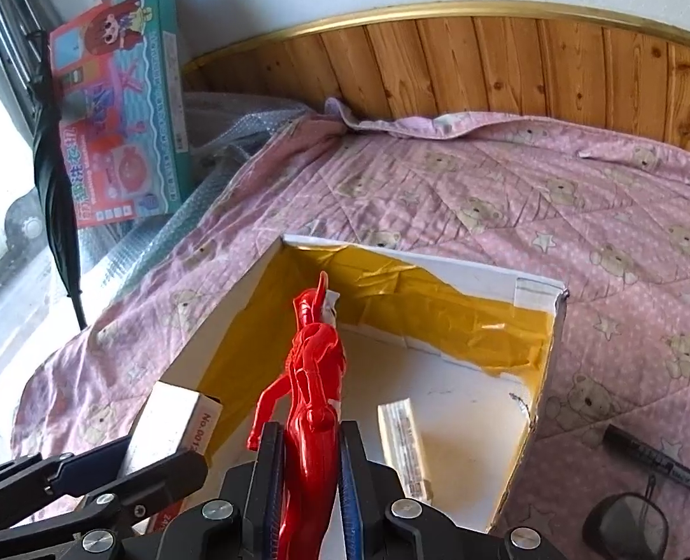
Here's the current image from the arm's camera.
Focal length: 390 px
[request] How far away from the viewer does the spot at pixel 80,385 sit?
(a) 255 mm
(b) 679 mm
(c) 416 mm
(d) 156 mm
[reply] c
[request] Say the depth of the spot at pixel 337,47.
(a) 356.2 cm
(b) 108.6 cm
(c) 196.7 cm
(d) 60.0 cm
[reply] d
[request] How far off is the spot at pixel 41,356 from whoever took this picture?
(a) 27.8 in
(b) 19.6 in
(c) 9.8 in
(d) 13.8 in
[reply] b
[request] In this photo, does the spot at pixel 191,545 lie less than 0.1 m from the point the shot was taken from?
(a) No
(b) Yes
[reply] b
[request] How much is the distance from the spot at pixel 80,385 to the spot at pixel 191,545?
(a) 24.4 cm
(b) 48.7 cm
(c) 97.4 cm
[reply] b
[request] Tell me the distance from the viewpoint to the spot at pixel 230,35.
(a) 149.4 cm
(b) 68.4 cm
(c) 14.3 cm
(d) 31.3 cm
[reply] b
